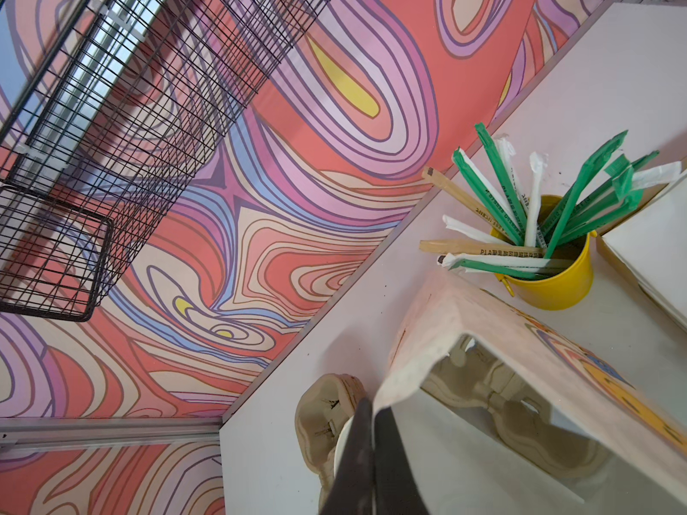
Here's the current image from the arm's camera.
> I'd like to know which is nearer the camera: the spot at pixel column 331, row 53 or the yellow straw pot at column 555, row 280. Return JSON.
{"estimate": "yellow straw pot at column 555, row 280"}
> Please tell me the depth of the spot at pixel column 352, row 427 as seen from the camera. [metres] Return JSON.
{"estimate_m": 0.081}
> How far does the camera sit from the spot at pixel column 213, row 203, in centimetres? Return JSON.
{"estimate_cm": 45.0}
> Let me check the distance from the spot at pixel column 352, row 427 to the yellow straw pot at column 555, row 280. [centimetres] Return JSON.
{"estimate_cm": 29.1}
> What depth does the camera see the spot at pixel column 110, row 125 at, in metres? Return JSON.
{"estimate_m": 0.350}
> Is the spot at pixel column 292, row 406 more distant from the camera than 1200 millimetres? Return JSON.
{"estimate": false}
